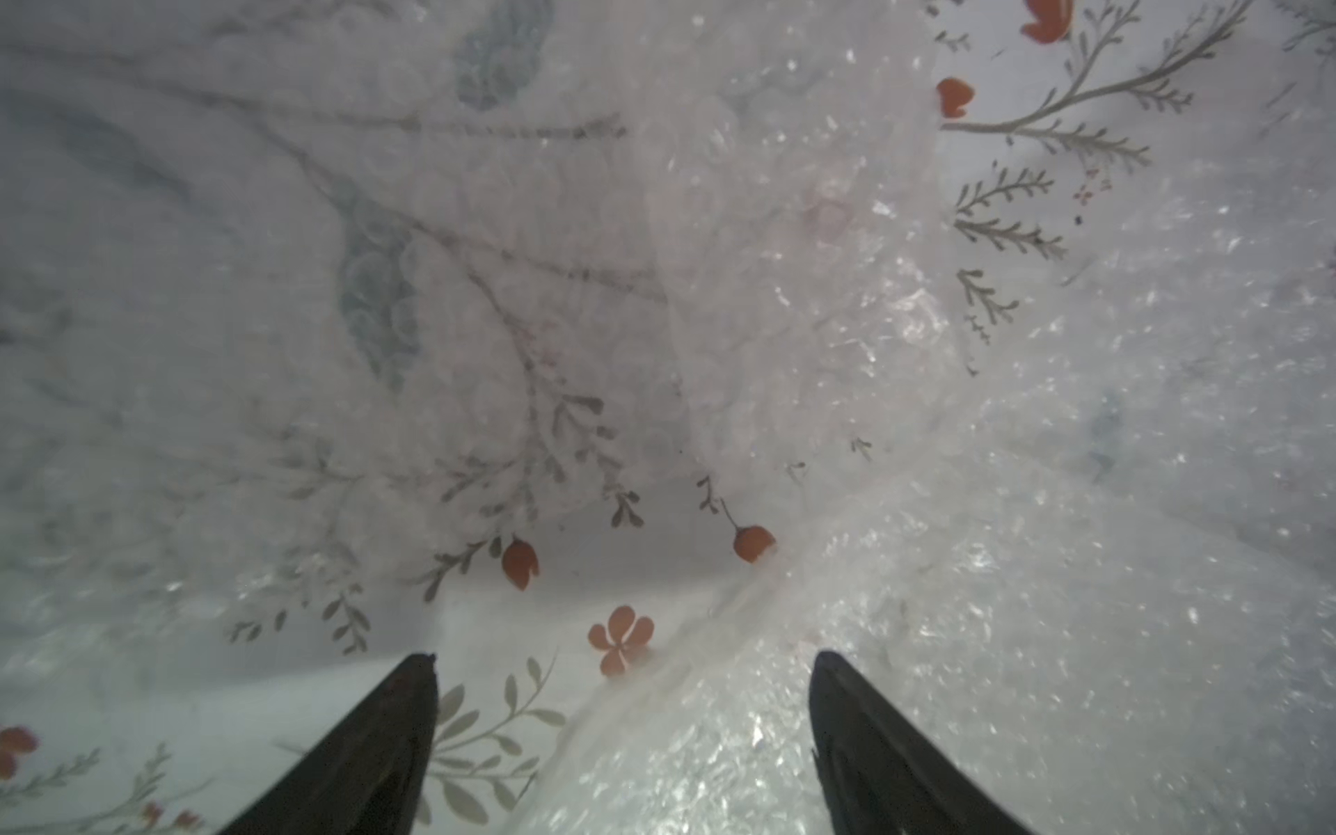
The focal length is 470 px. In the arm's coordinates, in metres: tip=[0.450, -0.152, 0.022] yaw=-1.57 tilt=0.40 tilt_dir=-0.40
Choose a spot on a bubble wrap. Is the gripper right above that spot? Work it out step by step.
Bubble wrap: pixel (1074, 589)
Going straight down, the gripper lands at: (629, 635)
Gap right in the image ~ 0.120 m
Gap up in the image ~ 0.002 m
Image right, in the arm's axes = (cos(yaw), sin(yaw)) = (cos(-1.57), sin(-1.57)) = (0.001, -1.000)
Image up, in the arm's axes = (-sin(yaw), cos(yaw)) = (1.000, 0.001)
Move = gap right * image right + gap up * image up = 0.120 * (0.001, -1.000) + 0.002 * (1.000, 0.001) = (0.002, -0.120) m
Target = tip + move = (0.450, -0.152) + (0.002, -0.120) = (0.452, -0.272) m
Length of the move = sqrt(0.002**2 + (-0.120)**2) = 0.120 m
Lined up (within 0.02 m)? 0.120 >= 0.02, so no
